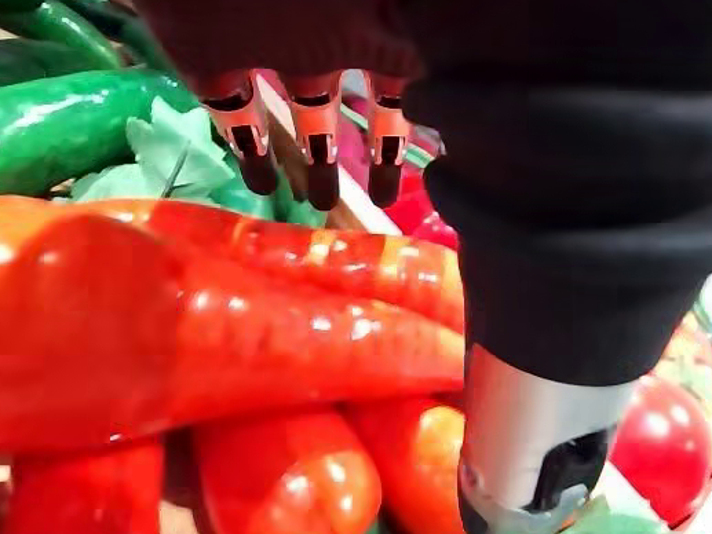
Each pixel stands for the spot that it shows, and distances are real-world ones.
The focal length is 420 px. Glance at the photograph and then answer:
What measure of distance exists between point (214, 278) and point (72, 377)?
1.36 inches

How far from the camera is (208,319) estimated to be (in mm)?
96

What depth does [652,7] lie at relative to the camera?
4.1 centimetres

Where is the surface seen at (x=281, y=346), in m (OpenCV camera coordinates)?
(-0.018, 0.019, 0.100)

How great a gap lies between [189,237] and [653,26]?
0.096 metres

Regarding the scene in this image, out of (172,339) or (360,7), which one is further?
(172,339)

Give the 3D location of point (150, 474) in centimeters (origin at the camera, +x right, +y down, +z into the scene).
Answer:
(-4.8, 4.8, 9.4)

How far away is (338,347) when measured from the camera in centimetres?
10.6

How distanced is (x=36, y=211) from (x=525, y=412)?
0.103m

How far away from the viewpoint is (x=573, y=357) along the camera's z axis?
2.48 inches

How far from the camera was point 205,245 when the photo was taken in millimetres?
106

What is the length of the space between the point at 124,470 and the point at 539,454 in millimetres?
87

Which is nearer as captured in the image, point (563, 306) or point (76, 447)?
point (563, 306)

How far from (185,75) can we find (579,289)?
0.296 feet

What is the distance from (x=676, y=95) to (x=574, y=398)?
4.6cm

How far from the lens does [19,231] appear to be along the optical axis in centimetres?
8.3

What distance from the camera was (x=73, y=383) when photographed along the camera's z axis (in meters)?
0.085

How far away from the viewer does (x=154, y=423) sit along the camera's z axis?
0.310 feet

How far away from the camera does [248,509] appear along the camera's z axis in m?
0.098

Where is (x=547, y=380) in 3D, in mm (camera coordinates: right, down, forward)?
(31, 19, 67)
